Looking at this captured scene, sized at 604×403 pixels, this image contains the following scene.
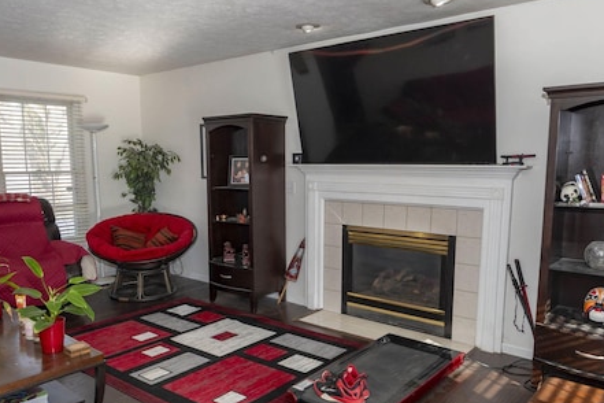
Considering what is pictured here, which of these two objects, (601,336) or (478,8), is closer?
(601,336)

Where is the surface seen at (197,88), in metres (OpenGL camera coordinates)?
(-1.15, 1.23, -5.62)

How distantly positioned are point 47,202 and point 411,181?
3.60 metres

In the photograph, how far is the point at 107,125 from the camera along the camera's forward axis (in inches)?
215

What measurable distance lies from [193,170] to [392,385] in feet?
12.0

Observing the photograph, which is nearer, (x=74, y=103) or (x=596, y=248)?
(x=596, y=248)

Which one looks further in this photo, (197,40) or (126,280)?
(126,280)

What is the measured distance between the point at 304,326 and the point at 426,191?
1.49 meters

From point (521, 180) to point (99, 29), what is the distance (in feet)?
10.9

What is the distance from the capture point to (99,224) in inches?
206

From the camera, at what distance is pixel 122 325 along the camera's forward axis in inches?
164

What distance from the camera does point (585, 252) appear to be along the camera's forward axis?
120 inches

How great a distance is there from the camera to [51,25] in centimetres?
386

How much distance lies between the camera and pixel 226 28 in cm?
400

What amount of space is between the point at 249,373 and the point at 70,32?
2992 millimetres

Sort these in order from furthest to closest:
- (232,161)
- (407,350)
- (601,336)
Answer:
(232,161), (407,350), (601,336)

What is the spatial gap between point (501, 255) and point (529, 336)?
1.98ft

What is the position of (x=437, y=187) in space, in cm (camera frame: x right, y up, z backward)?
(103, 10, -387)

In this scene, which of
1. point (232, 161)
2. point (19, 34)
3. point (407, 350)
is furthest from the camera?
point (232, 161)

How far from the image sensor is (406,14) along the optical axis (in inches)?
146

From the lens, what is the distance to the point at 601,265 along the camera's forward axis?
294 centimetres

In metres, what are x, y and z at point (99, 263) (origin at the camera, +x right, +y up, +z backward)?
(-2.37, -0.73, -5.83)

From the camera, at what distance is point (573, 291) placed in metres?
3.28
